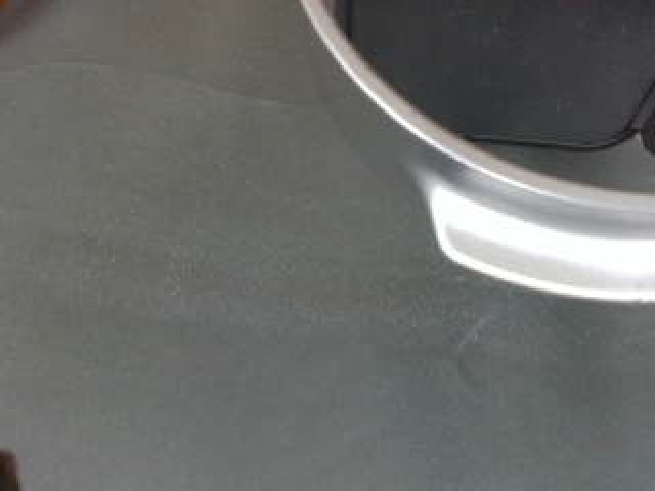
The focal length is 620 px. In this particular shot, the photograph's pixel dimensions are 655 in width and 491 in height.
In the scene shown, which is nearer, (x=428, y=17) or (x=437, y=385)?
(x=428, y=17)

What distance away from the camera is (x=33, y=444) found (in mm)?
292

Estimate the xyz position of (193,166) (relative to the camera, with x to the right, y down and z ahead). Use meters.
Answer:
(-0.087, -0.047, 0.378)

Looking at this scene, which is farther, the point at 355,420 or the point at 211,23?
the point at 211,23

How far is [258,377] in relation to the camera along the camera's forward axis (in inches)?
12.23

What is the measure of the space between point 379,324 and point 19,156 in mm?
241

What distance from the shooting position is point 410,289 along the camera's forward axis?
1.081 ft

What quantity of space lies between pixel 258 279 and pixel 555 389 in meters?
0.16

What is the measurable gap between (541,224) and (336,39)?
0.146ft

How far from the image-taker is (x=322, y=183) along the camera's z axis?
375 mm

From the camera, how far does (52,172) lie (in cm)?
37.2

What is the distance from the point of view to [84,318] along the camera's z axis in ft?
1.06

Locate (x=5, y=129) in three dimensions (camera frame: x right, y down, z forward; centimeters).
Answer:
(-20.8, -7.2, 39.4)

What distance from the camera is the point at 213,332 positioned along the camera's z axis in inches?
12.74

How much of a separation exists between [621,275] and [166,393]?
9.91 inches

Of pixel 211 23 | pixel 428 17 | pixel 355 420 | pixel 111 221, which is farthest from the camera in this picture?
pixel 211 23

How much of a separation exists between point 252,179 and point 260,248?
0.164 ft

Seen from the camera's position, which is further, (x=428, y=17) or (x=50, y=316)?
(x=50, y=316)

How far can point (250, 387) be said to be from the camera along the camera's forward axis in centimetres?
30.8

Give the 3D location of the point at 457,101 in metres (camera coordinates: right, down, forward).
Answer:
(0.046, -0.056, 0.244)

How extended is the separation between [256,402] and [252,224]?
0.10 m

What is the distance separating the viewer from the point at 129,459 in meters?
0.29

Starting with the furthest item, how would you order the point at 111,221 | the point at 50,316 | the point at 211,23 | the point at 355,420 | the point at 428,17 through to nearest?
the point at 211,23 > the point at 111,221 > the point at 50,316 > the point at 355,420 > the point at 428,17
